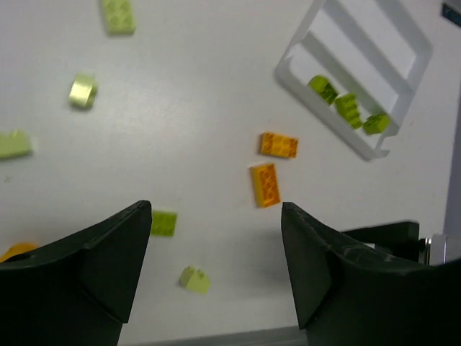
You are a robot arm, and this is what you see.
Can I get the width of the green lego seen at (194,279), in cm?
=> 4.2 centimeters
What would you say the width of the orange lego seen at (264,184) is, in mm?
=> 38 millimeters
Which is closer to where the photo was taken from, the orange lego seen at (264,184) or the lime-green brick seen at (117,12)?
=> The lime-green brick
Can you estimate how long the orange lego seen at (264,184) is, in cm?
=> 6.4 centimeters
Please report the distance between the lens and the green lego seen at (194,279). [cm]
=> 37.9 centimeters
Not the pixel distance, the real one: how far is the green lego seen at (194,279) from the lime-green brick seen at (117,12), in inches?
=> 13.7 inches
